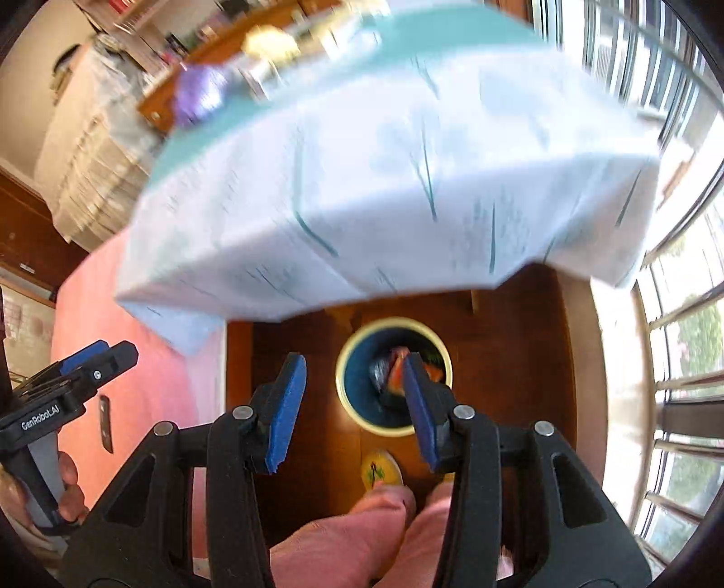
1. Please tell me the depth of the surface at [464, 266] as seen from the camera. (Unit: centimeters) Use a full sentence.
Along the camera's viewing axis, the surface at [464, 266] is 26.1 cm out.
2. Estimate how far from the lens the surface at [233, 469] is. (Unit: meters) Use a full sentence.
Seen from the camera, the surface at [233, 469] lies at a depth of 0.054 m.
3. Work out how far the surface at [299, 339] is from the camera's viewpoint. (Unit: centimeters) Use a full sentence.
The surface at [299, 339] lies at roughly 93.8 cm from the camera.
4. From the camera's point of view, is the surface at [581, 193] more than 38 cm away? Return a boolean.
False
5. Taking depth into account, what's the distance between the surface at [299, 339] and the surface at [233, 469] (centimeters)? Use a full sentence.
Going straight from the surface at [299, 339] to the surface at [233, 469] covers 90.9 cm.
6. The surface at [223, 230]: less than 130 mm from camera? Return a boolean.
False
